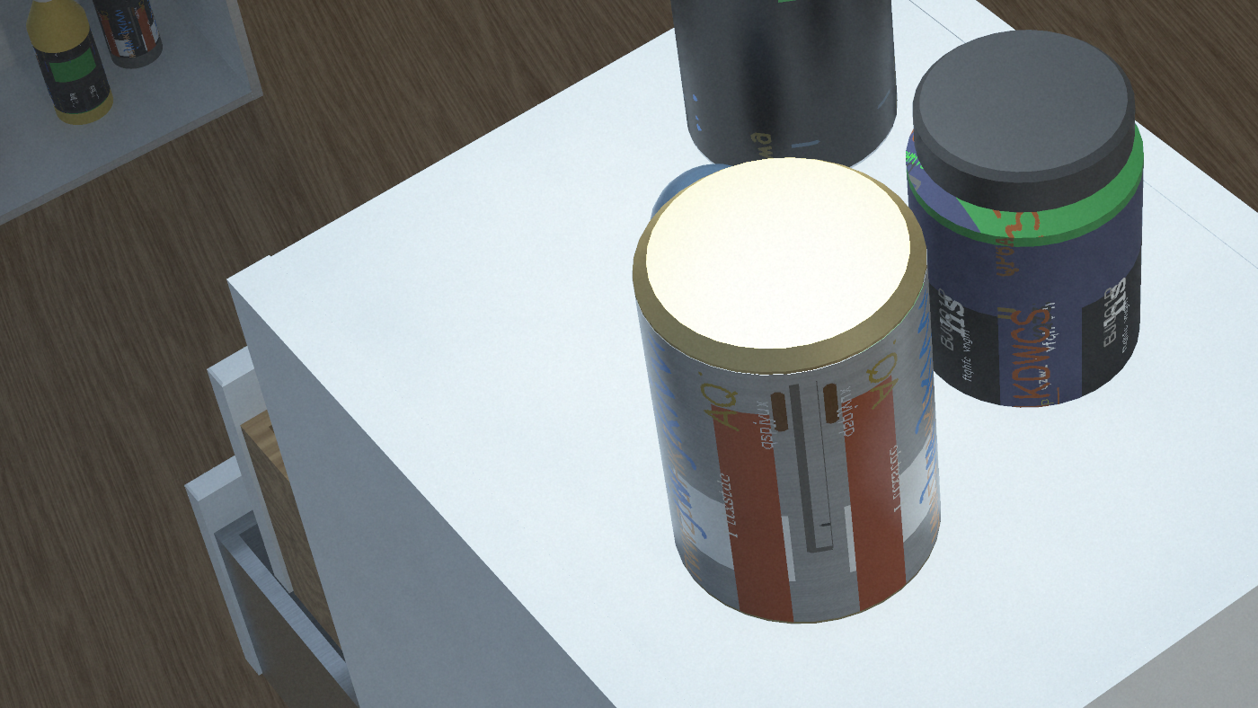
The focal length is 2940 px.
[request] How far into the scene is the can near [792, 386], counting from the camera in metres?
[reply] 0.717 metres
[request] How far into the scene is the jar near [1029, 216], counting from the camera in metres?
[reply] 0.776 metres
[request] How far into the scene is the spot at pixel [775, 419], counting from the camera in metres?
[reply] 0.726 metres
[request] How far into the scene is the spot at pixel [480, 39], counting from the camera in metres?
[reply] 2.968 metres
[request] How far into the scene is the spot at pixel [574, 613], counting from the camera in metres?
[reply] 0.804 metres
[request] How far into the scene is the spot at pixel [1118, 358], counting from the camera in metres?
[reply] 0.827 metres
